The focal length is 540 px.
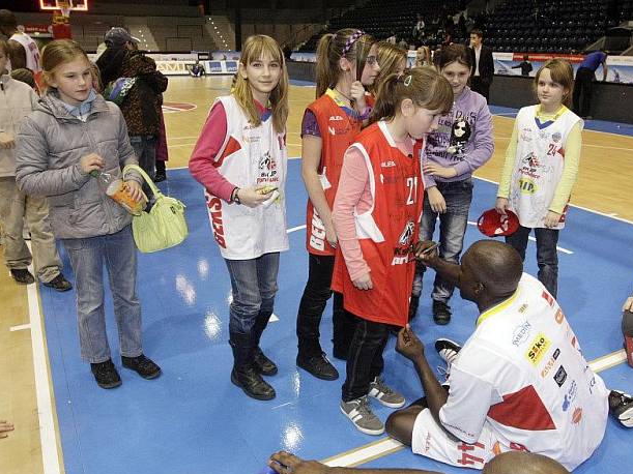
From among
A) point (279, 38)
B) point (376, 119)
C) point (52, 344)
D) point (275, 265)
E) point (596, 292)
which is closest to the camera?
point (376, 119)

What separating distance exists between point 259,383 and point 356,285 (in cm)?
97

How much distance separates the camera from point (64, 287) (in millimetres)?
4307

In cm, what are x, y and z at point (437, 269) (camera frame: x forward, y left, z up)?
(252, -57, -15)

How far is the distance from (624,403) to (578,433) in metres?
0.68

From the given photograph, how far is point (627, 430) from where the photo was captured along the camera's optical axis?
268 centimetres

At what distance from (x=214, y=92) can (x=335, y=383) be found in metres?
15.8

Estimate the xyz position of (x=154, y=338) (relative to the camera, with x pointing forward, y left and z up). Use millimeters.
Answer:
(3629, 1060, -672)

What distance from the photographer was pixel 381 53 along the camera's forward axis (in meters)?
2.72

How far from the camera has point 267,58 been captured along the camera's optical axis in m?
2.54

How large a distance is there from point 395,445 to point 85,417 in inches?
62.6

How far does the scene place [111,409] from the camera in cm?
292

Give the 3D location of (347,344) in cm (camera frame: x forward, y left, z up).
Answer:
(327, -19, -65)

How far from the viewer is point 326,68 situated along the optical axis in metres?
2.76

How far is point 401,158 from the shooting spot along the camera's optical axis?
2.39 meters

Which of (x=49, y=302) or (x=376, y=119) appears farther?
(x=49, y=302)

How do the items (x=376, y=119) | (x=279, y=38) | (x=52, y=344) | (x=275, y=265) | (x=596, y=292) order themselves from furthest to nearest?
(x=279, y=38) > (x=596, y=292) > (x=52, y=344) > (x=275, y=265) > (x=376, y=119)

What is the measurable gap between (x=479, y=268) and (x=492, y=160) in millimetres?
7348

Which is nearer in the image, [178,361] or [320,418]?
[320,418]

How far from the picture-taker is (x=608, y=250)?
16.4 ft

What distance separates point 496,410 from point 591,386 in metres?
0.49

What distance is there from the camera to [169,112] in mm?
13180

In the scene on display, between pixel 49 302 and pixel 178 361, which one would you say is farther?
pixel 49 302
